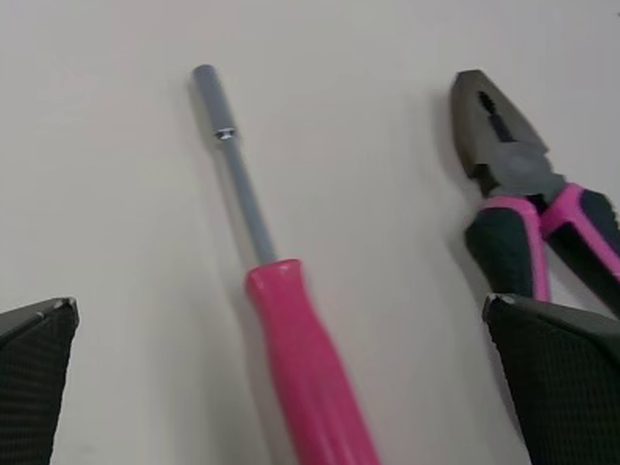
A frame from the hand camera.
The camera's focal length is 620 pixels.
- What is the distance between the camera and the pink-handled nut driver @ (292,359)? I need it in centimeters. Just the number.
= 17.2
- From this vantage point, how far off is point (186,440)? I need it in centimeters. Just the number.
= 17.1
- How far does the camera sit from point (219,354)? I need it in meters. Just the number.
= 0.186
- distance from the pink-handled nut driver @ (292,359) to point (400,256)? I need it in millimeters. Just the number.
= 59
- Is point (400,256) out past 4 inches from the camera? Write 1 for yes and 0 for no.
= 1
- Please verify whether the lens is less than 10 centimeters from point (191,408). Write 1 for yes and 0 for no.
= 0
